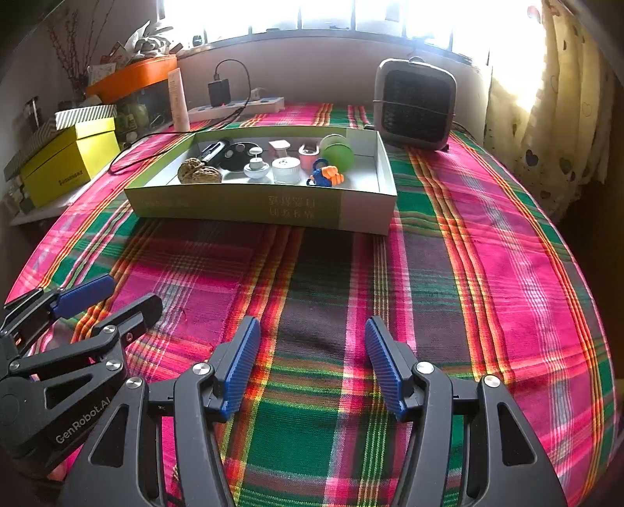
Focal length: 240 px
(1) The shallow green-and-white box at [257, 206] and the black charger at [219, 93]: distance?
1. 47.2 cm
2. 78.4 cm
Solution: 1
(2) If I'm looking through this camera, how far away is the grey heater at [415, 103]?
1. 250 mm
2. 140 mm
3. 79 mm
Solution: 1
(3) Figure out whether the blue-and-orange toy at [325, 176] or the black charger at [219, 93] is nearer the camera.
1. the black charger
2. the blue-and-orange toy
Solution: 2
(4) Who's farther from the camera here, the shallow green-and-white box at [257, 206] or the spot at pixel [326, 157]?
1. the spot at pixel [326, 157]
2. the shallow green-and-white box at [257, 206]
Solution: 1
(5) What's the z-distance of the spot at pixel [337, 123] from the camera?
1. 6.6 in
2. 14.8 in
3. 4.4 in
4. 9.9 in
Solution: 2
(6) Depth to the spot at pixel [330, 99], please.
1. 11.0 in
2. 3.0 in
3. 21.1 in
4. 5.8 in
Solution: 3
